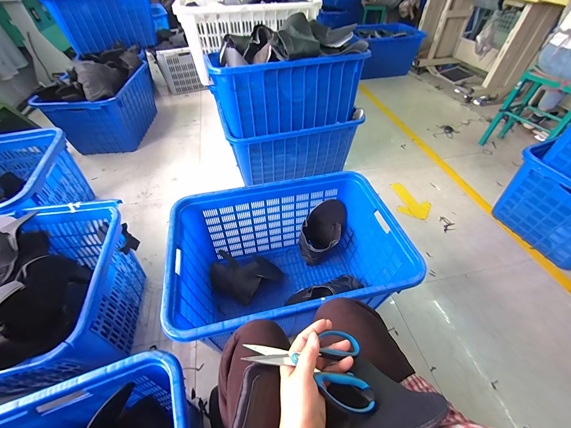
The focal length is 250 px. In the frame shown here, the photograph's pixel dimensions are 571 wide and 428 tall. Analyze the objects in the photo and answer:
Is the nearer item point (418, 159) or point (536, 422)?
point (536, 422)

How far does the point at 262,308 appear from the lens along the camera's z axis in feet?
3.330

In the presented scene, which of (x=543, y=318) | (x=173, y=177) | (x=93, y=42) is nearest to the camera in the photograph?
(x=543, y=318)

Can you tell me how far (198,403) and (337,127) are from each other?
128.5cm

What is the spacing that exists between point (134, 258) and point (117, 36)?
2.111 m

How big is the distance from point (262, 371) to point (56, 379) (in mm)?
822

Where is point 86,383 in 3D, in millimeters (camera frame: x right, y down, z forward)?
(-433, 368, 550)

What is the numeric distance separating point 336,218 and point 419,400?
0.841 m

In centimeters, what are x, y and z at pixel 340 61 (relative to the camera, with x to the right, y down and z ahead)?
(24.2, -66.6, 110.3)

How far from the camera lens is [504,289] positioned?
3.547 feet

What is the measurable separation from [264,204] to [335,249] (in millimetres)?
414

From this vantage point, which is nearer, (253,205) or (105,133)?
(253,205)

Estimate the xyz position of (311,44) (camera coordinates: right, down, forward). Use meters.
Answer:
(0.111, -0.712, 1.063)

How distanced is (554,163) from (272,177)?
4.077ft

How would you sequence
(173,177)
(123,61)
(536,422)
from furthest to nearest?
1. (123,61)
2. (173,177)
3. (536,422)

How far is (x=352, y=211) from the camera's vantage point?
1.070 meters

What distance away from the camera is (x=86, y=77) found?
1.449 metres

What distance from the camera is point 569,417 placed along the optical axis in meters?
0.793

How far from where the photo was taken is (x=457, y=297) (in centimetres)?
106.3

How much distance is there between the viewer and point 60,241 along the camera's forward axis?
3.245 ft

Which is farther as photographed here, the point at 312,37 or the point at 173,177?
the point at 173,177

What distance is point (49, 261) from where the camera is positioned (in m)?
0.741

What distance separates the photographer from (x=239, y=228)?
3.536 ft
